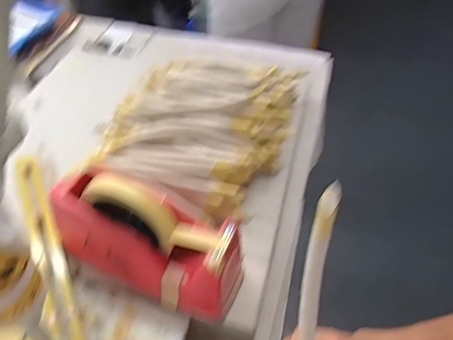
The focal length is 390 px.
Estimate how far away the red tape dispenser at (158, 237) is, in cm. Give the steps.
Opposite edges: (49, 194), (243, 277)
Physical span ≈ 21.2 cm
Apparent span = √((243 - 49)² + (277 - 194)²) = 211 px
Depth = focal length · physical span / apparent span = 390 · 21.2 / 211 = 39.2 cm
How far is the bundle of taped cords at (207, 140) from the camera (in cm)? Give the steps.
Opposite edges: (117, 106), (277, 172)
Physical span ≈ 23.7 cm
Apparent span = √((277 - 117)² + (172 - 106)²) = 173 px
Depth = focal length · physical span / apparent span = 390 · 23.7 / 173 = 53.4 cm
